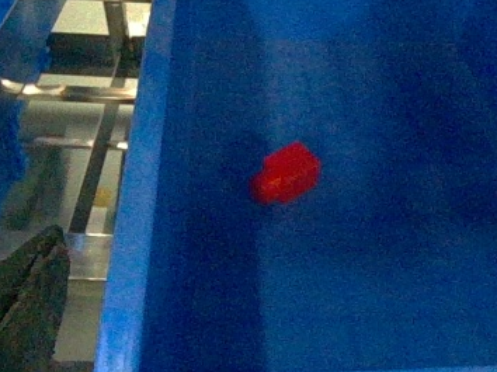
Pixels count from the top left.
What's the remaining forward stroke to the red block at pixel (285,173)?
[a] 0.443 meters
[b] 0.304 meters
b
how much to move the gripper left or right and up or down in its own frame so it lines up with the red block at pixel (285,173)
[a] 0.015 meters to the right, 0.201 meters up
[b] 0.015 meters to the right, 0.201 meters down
b
